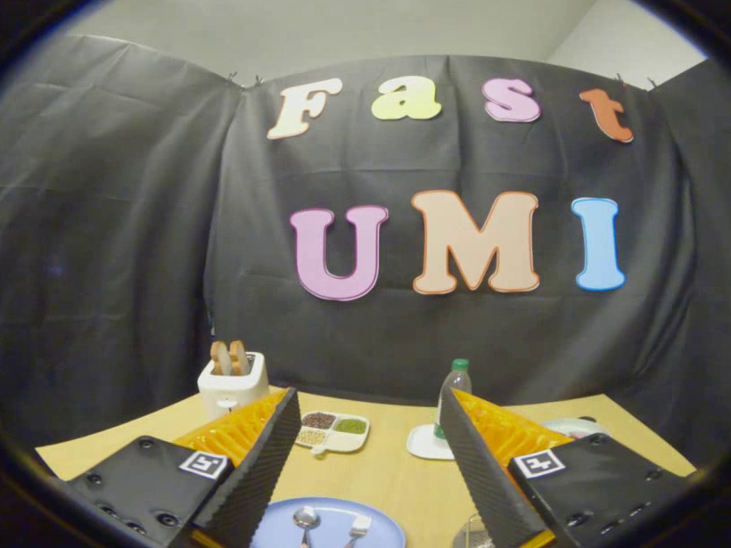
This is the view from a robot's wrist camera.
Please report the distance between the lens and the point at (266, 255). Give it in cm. 87.8
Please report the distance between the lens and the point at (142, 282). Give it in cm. 73.0
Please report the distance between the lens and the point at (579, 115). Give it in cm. 62.6
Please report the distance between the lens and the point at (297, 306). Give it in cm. 84.3
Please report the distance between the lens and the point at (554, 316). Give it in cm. 65.8
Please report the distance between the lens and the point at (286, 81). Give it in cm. 96.0
